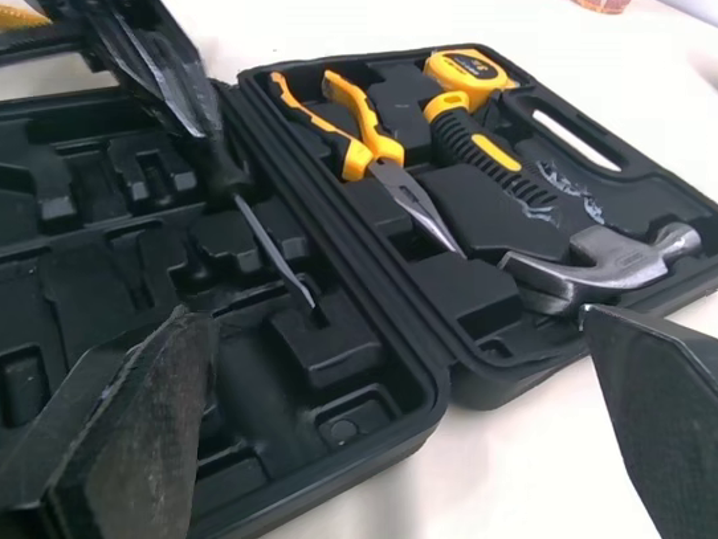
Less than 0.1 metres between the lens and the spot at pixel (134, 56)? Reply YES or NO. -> NO.
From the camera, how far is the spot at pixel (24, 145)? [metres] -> 0.242 metres.
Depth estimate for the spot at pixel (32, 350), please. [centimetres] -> 18.4 centimetres.
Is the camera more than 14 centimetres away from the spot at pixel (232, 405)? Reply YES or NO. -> YES.
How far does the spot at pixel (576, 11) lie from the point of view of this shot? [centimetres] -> 55.3 centimetres.
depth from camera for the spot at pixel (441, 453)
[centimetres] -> 18.1 centimetres.
